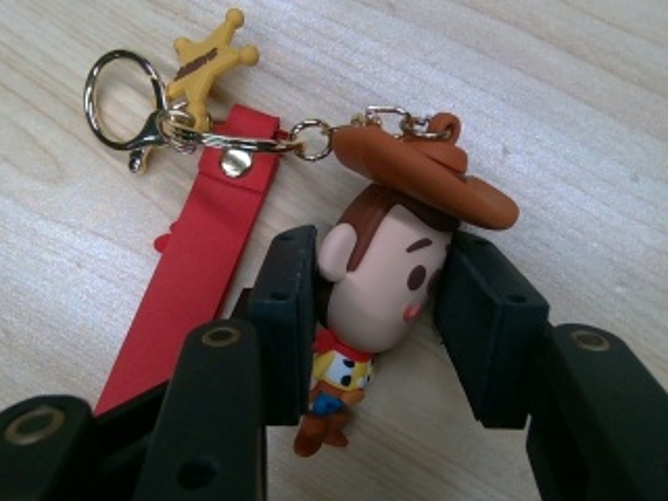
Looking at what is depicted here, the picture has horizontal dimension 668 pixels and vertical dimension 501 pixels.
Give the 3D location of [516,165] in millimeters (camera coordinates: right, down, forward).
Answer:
(45, -21, 111)

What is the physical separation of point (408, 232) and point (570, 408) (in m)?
0.036

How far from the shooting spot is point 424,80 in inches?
4.43

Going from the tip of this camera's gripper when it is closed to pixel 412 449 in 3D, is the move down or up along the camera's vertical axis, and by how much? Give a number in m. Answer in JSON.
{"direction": "down", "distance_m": 0.042}

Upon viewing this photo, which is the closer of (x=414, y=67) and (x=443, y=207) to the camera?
(x=443, y=207)

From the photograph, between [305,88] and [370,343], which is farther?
[305,88]

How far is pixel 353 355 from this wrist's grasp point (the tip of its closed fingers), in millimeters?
30

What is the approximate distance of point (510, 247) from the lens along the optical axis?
0.111 meters

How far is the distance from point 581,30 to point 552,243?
0.179 ft

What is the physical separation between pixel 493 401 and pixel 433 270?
25 mm

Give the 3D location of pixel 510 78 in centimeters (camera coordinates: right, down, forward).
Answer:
(4.4, -4.3, 11.2)

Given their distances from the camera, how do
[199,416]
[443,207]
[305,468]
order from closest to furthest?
[199,416] → [443,207] → [305,468]

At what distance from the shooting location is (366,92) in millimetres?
113

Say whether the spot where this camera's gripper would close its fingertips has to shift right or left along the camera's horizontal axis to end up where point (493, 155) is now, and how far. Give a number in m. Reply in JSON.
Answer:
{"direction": "right", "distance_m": 0.029}

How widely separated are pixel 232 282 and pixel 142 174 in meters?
0.036

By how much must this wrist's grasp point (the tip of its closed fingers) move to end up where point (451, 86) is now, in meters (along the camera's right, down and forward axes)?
(0.019, -0.047, 0.000)

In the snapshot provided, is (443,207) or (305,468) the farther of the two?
(305,468)

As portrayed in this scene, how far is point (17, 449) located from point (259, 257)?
0.219 ft

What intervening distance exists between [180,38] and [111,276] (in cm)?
6.0

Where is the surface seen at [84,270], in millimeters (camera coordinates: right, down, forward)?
(-61, 5, 112)

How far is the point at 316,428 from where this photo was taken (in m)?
0.086

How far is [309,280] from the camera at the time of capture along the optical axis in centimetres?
8.5

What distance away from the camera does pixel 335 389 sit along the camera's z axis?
0.282 feet

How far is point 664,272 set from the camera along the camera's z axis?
110 millimetres

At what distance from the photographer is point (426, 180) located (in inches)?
2.86

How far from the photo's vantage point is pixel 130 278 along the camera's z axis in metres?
0.112

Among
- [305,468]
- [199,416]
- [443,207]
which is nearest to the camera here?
[199,416]
